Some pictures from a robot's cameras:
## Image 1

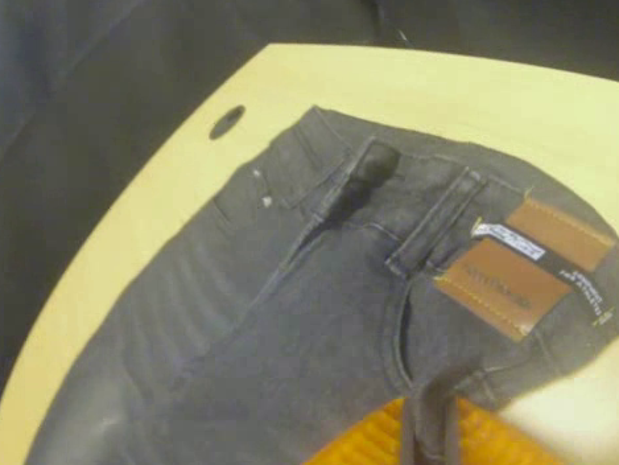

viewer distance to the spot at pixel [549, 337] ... 133 millimetres
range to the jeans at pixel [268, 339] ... 223 millimetres
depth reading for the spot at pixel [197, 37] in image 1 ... 685 millimetres
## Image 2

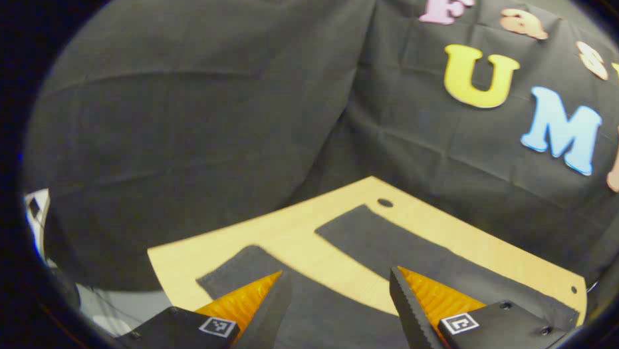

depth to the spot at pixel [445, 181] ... 898 millimetres
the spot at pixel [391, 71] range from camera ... 1084 millimetres
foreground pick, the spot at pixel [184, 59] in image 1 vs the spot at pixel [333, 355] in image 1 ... The spot at pixel [333, 355] in image 1
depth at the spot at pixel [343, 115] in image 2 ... 1448 millimetres
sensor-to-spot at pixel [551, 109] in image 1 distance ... 216 millimetres
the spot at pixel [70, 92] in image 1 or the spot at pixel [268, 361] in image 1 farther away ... The spot at pixel [70, 92] in image 1
